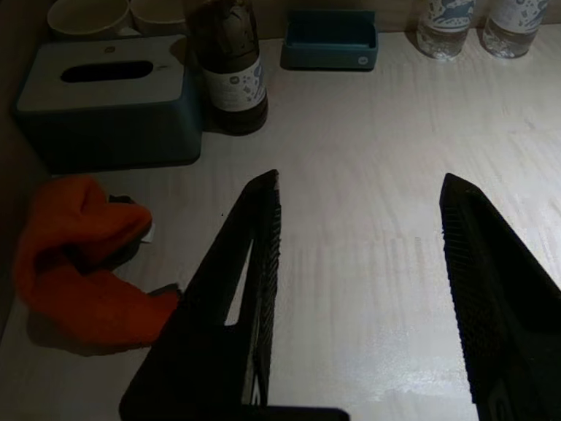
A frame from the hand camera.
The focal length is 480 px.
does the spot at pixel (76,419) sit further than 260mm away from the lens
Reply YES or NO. YES
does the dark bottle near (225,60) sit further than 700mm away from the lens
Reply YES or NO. NO
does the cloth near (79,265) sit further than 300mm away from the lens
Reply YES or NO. YES
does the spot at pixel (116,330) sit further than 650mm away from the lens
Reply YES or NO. NO
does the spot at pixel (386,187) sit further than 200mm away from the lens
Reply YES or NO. YES
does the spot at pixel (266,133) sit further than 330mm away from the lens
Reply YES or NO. YES
